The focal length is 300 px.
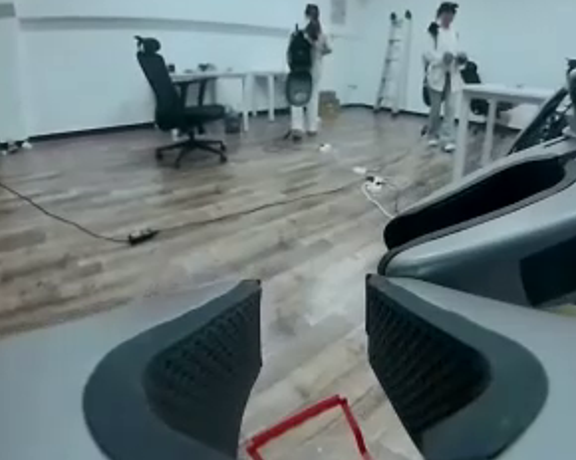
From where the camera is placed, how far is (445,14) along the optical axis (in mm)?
2359

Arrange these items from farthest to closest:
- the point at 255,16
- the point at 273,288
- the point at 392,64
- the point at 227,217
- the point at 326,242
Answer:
the point at 392,64, the point at 255,16, the point at 227,217, the point at 326,242, the point at 273,288

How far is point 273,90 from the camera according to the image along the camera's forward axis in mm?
4396

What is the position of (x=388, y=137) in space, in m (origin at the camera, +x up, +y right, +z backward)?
(1.103, 1.254, -3.496)

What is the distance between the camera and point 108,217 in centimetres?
170.2

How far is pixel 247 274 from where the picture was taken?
133.3 centimetres

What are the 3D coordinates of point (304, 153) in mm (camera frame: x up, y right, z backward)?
(734, 162, -2874)

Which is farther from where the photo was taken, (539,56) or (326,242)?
(539,56)

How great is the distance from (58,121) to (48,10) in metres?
1.36

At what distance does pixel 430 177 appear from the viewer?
231.3cm

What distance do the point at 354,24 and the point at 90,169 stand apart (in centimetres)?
528.1

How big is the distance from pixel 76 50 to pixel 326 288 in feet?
12.88

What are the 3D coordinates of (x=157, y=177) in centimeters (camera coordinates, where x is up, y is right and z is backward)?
(36.9, -102.2, -227.2)

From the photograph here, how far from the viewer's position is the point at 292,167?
252.0cm

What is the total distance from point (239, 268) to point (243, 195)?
793 mm

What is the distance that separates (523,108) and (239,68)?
4.40 m

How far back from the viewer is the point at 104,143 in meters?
3.10

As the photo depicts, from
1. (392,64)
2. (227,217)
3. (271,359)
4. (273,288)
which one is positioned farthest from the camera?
(392,64)

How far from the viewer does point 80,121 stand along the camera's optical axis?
3.31 m

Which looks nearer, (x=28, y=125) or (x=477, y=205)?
(x=477, y=205)

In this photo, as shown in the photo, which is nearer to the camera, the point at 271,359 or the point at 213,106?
the point at 271,359

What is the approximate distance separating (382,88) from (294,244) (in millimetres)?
4655

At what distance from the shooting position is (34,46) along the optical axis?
8.363 feet
